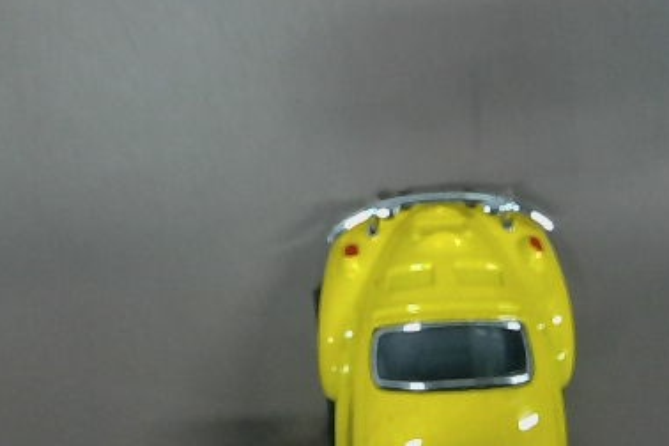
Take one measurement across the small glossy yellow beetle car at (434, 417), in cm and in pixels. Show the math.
Actual size: about 4.0 cm
Edges: (335, 417), (563, 417)
Apparent size = 563 - 335 = 228 px
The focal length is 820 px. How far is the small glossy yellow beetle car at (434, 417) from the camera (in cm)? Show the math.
Distance = focal length * actual size / apparent size = 820 * 4.0 / 228 = 14.4 cm
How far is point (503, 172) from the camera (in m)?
0.161
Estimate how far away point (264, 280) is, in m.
0.162
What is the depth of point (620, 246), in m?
0.166
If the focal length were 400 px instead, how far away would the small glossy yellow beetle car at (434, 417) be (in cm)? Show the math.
Distance = focal length * actual size / apparent size = 400 * 4.0 / 228 = 7.0 cm
